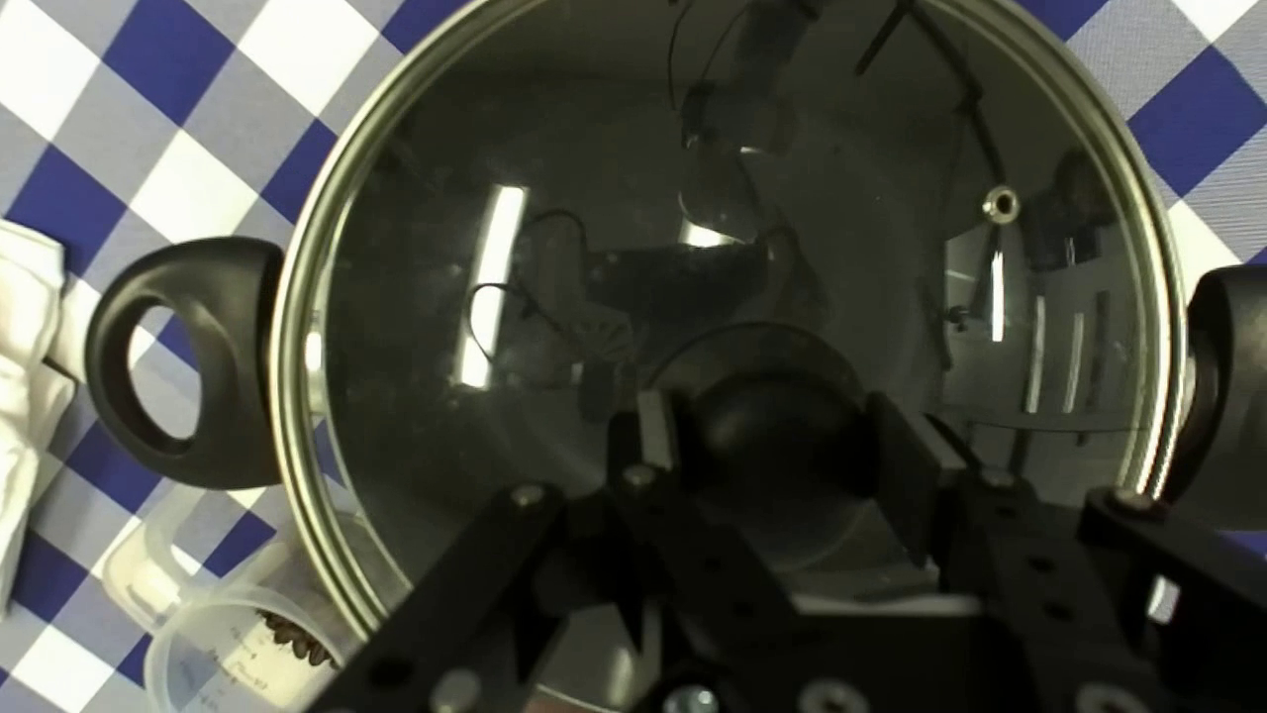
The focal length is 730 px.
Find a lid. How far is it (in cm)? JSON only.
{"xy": [631, 176], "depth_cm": 19.6}
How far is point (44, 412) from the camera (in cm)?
32.5
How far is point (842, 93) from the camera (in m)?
0.19
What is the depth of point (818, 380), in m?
0.16
